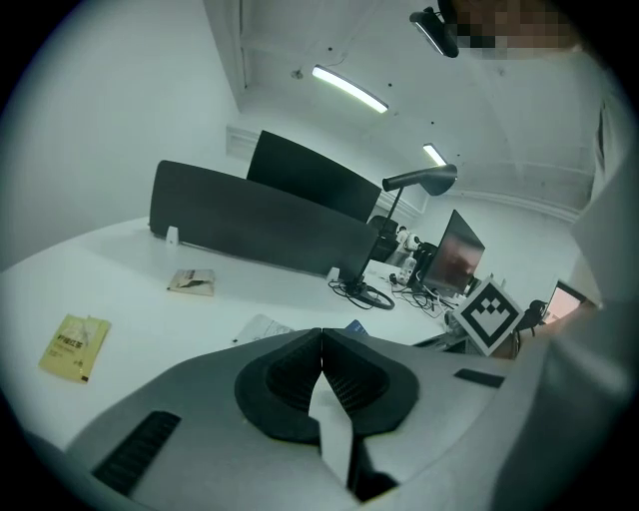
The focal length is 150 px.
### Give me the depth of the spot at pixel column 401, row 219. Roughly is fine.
The spot at pixel column 401, row 219 sits about 394 cm away.

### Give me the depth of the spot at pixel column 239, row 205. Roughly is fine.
The spot at pixel column 239, row 205 sits about 41 cm away.

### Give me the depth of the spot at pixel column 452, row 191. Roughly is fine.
The spot at pixel column 452, row 191 sits about 297 cm away.

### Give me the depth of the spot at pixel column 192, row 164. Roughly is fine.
The spot at pixel column 192, row 164 sits about 148 cm away.

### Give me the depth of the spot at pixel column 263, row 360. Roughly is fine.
The spot at pixel column 263, row 360 sits about 6 cm away.

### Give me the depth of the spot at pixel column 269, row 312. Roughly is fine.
The spot at pixel column 269, row 312 sits about 30 cm away.

